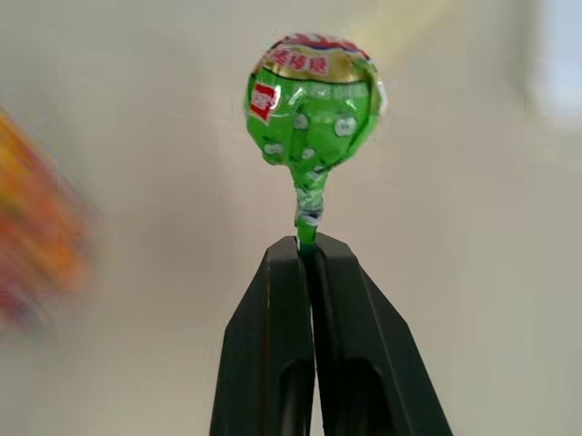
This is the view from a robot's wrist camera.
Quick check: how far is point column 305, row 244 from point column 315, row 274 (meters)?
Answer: 0.011 m.
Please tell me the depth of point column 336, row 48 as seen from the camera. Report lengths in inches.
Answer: 3.2 in.
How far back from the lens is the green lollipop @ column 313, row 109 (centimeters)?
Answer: 7.6 cm.
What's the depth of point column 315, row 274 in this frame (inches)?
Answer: 3.0 in.
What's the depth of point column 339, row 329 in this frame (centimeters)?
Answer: 6.2 cm.
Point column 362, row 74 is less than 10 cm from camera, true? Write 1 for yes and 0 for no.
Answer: 1
